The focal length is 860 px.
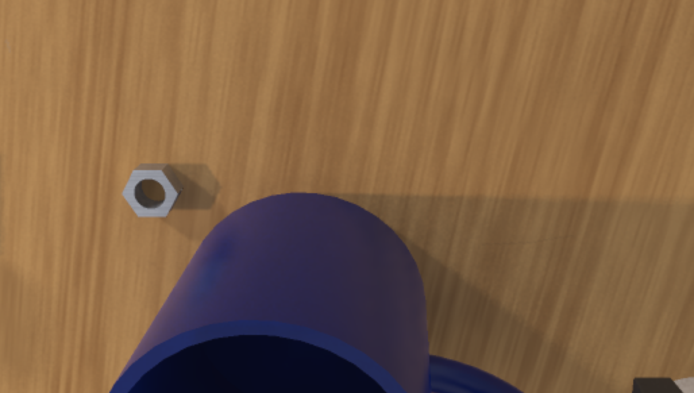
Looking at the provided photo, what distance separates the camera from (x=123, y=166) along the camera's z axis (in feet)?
0.761

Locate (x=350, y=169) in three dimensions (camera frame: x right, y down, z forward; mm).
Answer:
(1, -7, 228)

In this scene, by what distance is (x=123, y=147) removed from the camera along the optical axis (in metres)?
0.230

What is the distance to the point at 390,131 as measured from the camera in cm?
22.4

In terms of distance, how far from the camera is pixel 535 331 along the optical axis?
0.239 m

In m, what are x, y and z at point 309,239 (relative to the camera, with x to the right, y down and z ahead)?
(-0.009, 0.010, 0.198)

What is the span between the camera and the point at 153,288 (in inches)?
9.55

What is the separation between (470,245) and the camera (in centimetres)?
23.3

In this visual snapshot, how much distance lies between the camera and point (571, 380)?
0.243m

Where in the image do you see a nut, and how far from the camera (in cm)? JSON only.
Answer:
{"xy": [142, 200], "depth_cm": 23.0}

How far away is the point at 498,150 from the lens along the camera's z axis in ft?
0.735
